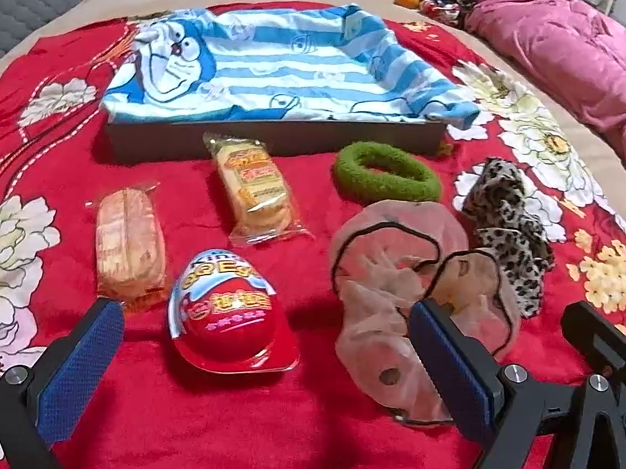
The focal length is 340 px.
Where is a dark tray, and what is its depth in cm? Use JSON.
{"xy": [275, 142], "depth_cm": 27.5}
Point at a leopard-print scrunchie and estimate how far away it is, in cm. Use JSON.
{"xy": [509, 227], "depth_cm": 17.5}
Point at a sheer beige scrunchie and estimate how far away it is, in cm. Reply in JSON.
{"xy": [391, 282], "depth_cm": 13.7}
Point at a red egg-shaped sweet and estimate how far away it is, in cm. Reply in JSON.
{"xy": [228, 315], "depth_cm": 13.5}
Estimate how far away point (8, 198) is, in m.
0.23
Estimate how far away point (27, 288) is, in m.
0.18
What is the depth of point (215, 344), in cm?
13.4
